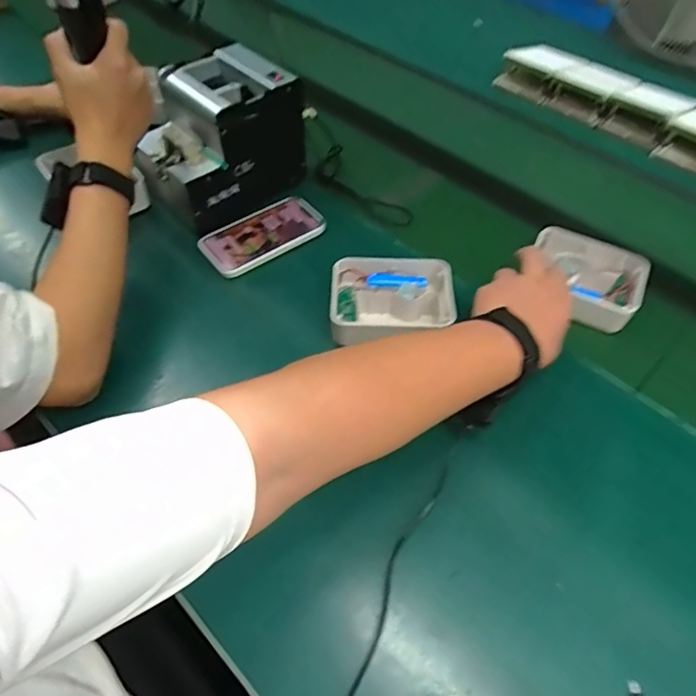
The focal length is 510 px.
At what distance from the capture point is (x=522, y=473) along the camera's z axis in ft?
1.478

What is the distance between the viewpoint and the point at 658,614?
0.409m

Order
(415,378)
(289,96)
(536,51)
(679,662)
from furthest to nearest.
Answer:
1. (536,51)
2. (289,96)
3. (679,662)
4. (415,378)

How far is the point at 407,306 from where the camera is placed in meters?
0.549

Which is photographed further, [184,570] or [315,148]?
[315,148]

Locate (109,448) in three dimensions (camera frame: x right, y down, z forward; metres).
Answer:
(-0.124, 0.052, 0.262)

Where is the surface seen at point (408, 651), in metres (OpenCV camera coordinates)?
(0.046, 0.229, 0.382)

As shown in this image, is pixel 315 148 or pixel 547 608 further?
pixel 315 148

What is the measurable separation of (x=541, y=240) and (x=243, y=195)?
381 mm

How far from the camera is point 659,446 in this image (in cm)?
48.0

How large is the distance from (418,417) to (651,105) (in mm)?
774

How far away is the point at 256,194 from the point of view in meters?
0.670

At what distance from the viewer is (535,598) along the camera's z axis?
41.5cm

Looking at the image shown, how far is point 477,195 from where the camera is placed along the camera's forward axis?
29.60 inches

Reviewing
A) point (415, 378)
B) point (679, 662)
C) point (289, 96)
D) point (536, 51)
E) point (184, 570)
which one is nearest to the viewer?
point (184, 570)

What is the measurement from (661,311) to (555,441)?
0.275 m

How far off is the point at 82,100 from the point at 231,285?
0.241 meters

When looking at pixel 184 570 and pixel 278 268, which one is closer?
pixel 184 570

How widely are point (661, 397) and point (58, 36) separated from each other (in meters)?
0.718

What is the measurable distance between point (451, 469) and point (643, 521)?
17.3 cm

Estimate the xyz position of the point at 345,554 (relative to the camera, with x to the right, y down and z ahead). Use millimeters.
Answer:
(-3, 176, 430)

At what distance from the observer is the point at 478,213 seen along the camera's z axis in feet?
2.386

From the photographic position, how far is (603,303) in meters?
0.565
